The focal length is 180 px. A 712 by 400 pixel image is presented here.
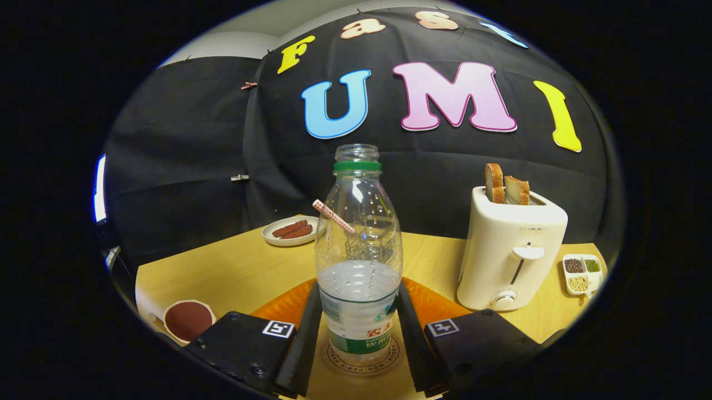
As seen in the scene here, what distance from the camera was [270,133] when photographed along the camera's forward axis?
0.78 metres

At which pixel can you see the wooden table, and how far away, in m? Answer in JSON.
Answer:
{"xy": [233, 272], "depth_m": 0.312}

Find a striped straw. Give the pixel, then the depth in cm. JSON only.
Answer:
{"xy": [332, 216], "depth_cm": 9.9}

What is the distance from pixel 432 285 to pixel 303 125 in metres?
0.75

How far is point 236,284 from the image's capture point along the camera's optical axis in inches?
10.65

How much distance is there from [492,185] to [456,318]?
200 mm

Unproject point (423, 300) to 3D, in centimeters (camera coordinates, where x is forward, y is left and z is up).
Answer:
(9.7, -3.9, -6.8)

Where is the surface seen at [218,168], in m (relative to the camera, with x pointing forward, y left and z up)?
(0.765, 0.795, 0.251)

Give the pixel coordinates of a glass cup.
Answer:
(367, 241)

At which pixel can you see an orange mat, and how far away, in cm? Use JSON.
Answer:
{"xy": [428, 302], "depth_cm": 9.4}

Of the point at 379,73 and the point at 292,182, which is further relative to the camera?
the point at 292,182

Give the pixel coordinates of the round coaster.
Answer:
(361, 363)

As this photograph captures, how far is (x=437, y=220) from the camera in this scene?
1.619ft

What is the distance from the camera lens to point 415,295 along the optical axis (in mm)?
105

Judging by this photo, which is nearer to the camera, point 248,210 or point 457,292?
point 457,292

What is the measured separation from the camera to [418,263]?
0.32 metres

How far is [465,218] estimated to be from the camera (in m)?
0.45

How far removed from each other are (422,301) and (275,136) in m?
0.94

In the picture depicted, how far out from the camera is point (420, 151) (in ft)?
1.53

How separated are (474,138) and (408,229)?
0.37 meters

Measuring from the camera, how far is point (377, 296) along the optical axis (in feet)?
0.30

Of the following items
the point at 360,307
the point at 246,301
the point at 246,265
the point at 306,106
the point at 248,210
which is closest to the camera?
the point at 360,307
